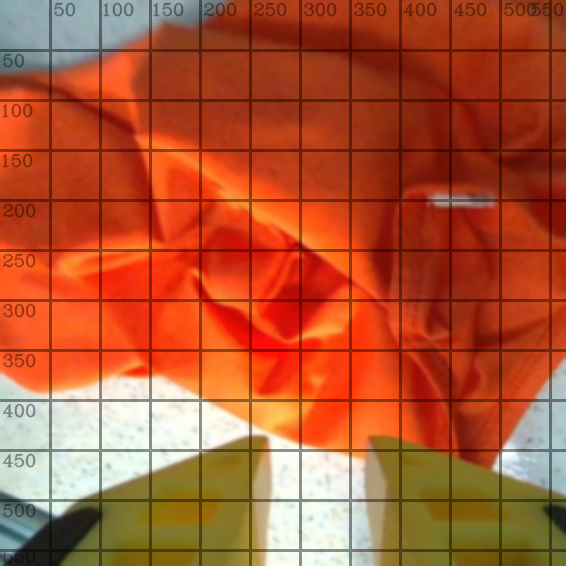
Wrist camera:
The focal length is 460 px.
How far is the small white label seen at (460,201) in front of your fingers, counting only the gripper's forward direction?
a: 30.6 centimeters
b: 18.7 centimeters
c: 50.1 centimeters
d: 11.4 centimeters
d
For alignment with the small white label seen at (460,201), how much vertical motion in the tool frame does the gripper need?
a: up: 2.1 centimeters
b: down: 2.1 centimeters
a
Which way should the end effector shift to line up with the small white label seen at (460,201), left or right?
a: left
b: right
b
